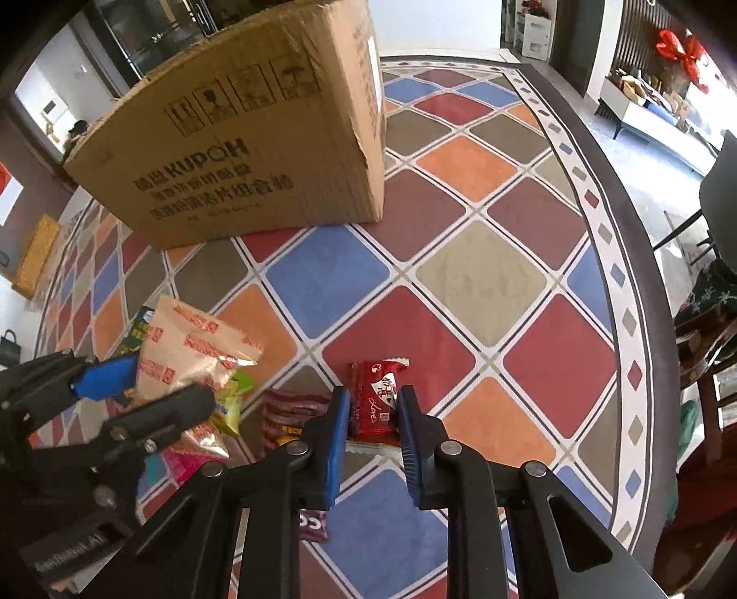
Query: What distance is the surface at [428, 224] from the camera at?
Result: 186 millimeters
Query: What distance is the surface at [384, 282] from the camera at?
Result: 176 millimeters
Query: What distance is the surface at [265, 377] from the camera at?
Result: 166 millimeters
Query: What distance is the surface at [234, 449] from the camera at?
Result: 152 millimeters
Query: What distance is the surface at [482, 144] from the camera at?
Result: 210 millimeters
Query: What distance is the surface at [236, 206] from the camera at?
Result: 170 millimeters
